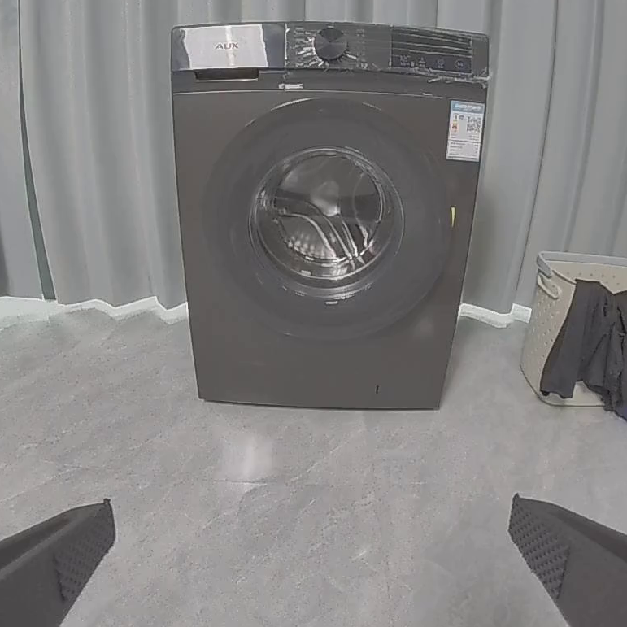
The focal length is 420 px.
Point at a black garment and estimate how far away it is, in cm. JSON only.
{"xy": [598, 350], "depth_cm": 86.1}
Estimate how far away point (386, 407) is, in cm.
98.9
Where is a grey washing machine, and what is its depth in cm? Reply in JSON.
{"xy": [328, 146], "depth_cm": 75.8}
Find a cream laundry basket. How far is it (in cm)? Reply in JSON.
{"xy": [550, 280], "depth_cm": 97.1}
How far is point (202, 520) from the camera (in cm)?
70.9
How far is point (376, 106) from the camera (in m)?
0.719
